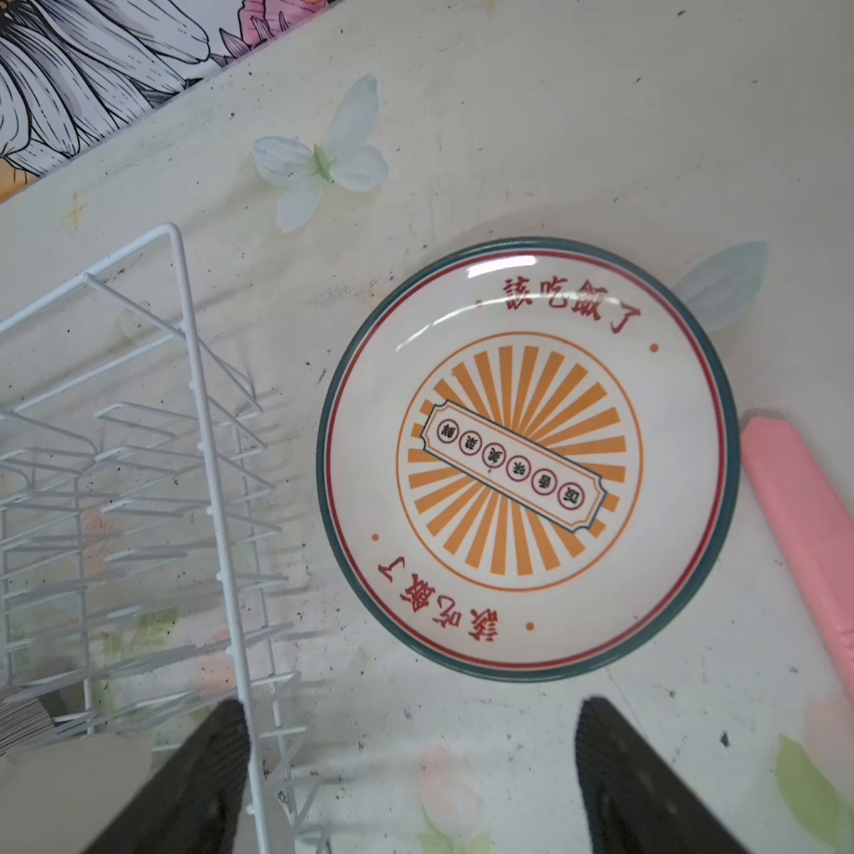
fingers to the plate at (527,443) how far
Options: 7.7 cm | 17.0 cm | 5.2 cm | 11.4 cm
17.0 cm

would 40 cm of forward travel leave the gripper short of the dish rack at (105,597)
Options: Yes | No
No

Tell me whether the dish rack is left or right of the end effector.
Options: left | right
left

